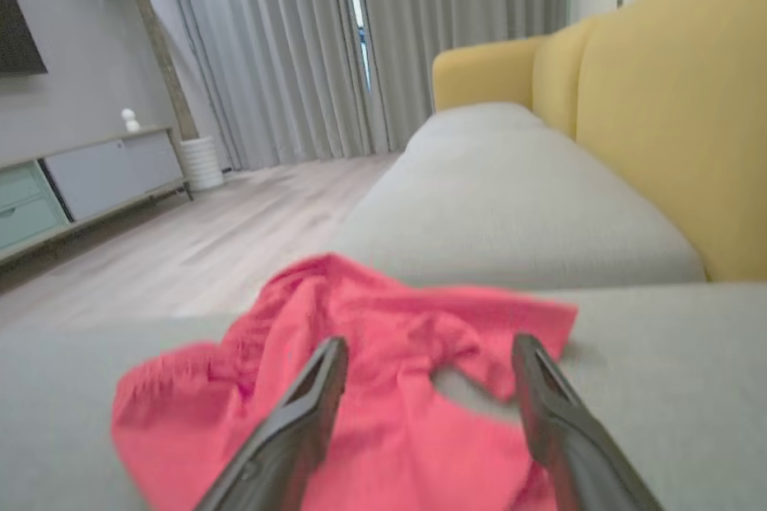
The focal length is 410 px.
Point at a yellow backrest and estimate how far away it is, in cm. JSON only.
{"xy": [764, 103], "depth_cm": 41.7}
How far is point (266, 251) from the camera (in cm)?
167.8
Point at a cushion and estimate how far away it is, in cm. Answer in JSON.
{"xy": [498, 210], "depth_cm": 60.7}
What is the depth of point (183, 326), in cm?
40.8
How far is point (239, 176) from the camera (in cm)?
338.7
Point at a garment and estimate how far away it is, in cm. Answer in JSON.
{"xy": [428, 502], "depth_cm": 16.5}
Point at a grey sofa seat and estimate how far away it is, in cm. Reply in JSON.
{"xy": [764, 388], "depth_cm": 23.1}
